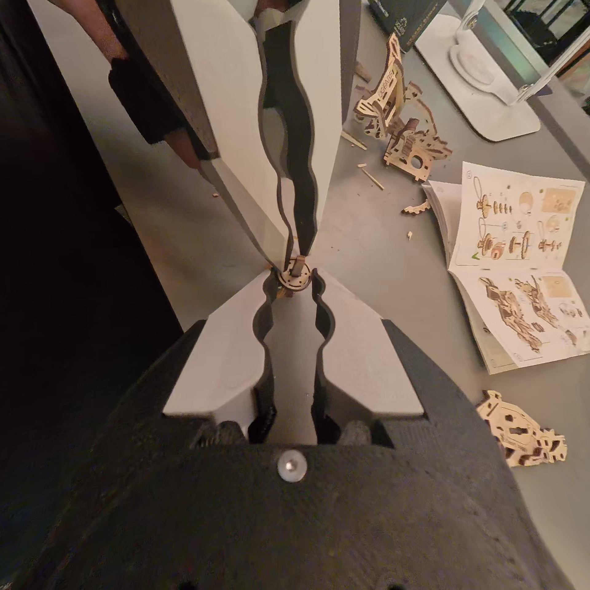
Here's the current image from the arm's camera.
### Distance of the open instruction booklet located at (510, 271) from the lens, in mm? Roughly is fine.
238 mm.

### What's the as-the-crow-flies distance from the open instruction booklet located at (510, 271) to the dark box located at (403, 22), in mm? Roughly is fine.
307 mm.

### Answer this for the image: the point at (554, 563) closer to the camera than the dark box located at (403, 22)? Reply YES or NO.
YES.

